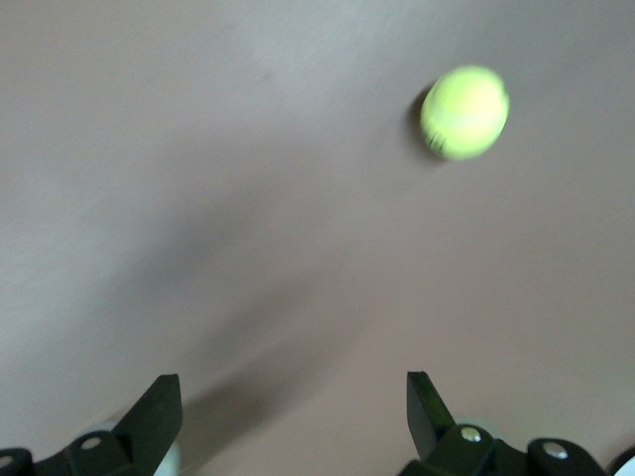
For the fingertips to be even with the yellow-green tennis ball at column 466, row 104, the arm must advance fifteen centimetres.
Aligning the claw with the yellow-green tennis ball at column 466, row 104 in the end effector's frame takes twelve centimetres to the right and fifteen centimetres up.
